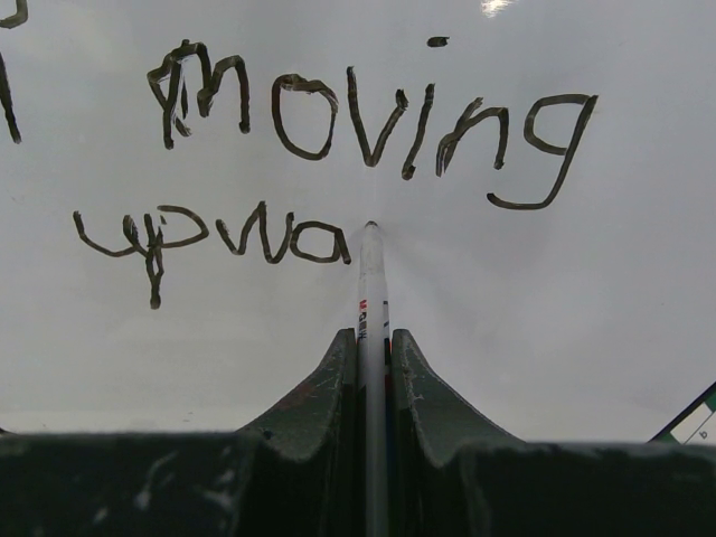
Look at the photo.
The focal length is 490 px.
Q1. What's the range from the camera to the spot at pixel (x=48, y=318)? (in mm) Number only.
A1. 224

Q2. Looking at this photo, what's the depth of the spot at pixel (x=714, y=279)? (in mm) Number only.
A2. 197

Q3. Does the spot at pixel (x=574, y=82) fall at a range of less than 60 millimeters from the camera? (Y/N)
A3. N

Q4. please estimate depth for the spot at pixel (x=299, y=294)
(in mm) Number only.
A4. 209

